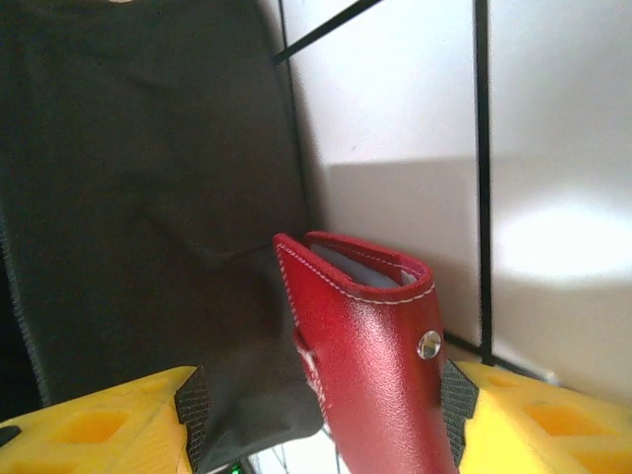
(1) Which is nearer to the camera, would you say: the spot at (530, 391) or the pencil case at pixel (370, 365)?
Solution: the spot at (530, 391)
(2) From the camera, how far is the spot at (432, 104)?
Solution: 0.103m
(3) Depth of the spot at (162, 180) from the viewer?
Solution: 0.157m
